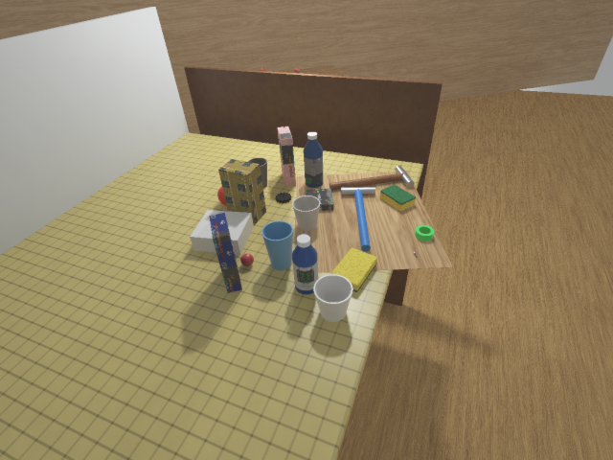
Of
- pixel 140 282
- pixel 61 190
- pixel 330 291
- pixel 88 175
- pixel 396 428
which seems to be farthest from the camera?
pixel 396 428

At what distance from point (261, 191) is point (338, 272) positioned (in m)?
0.365

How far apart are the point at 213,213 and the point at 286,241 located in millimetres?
307

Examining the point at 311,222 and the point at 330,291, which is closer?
the point at 330,291

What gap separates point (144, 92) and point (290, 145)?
0.678 metres

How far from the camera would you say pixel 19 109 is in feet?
3.305

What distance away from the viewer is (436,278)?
84.19 inches

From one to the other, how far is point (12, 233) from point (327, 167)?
1015 millimetres

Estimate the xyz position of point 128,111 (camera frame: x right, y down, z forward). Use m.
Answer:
(-0.667, -0.444, 1.346)

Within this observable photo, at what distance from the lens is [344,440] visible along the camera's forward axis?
1469 mm

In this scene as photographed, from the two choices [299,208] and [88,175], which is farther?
[88,175]

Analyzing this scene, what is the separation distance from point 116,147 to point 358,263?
3.328 ft

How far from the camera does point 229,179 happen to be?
1023mm

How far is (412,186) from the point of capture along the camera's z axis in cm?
120.3

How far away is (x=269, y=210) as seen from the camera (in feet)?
3.754

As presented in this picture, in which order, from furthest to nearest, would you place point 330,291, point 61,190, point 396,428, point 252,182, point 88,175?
point 396,428 → point 88,175 → point 61,190 → point 252,182 → point 330,291

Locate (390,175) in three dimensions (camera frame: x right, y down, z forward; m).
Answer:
(0.286, -0.185, 1.224)

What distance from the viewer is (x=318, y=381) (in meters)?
0.689

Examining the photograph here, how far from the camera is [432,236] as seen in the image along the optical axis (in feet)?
3.243

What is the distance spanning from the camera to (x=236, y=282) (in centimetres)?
86.2

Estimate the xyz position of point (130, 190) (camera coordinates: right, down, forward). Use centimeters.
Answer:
(-62.9, -14.2, 128.4)

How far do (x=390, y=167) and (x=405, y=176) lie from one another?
122 millimetres

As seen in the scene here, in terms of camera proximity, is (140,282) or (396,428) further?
(396,428)
